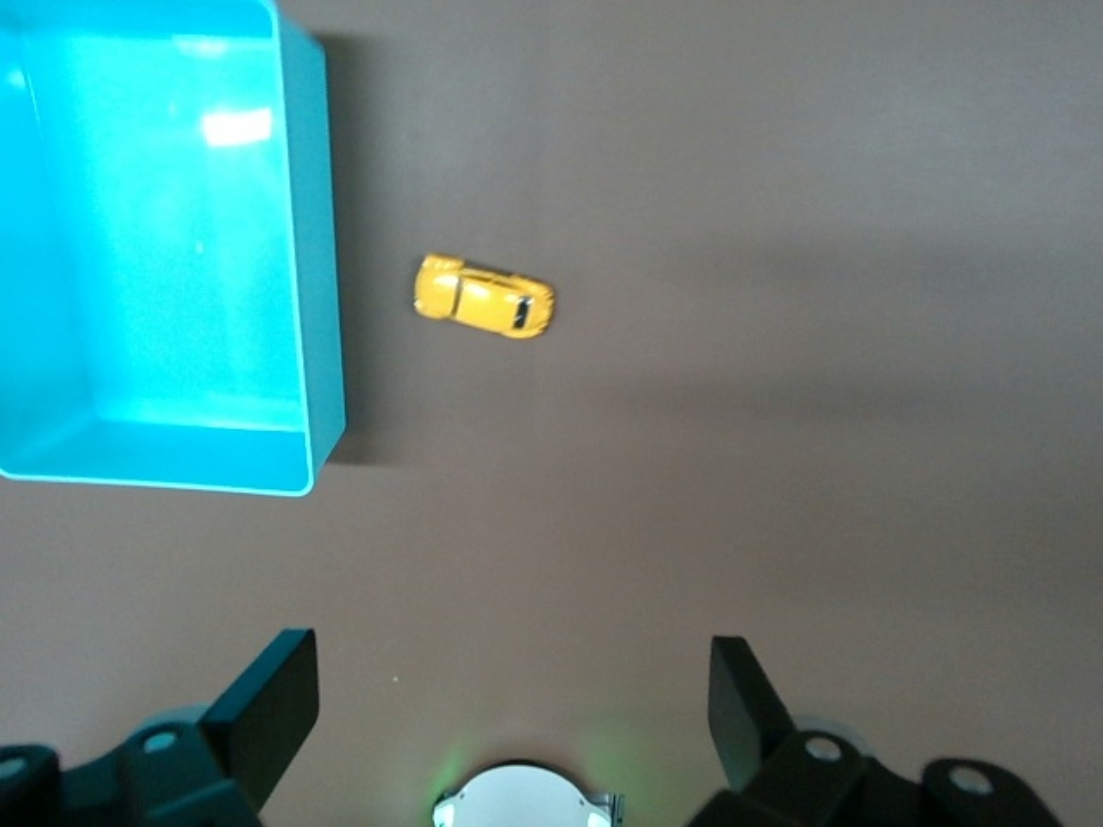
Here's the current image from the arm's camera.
Q: What's the real length of the yellow beetle car, longest dimension?
A: approximately 10.7 centimeters
Q: Find the true width of the yellow beetle car.
A: approximately 4.7 centimeters
Q: what is distance of the turquoise bin to the camera
A: approximately 49.3 centimeters
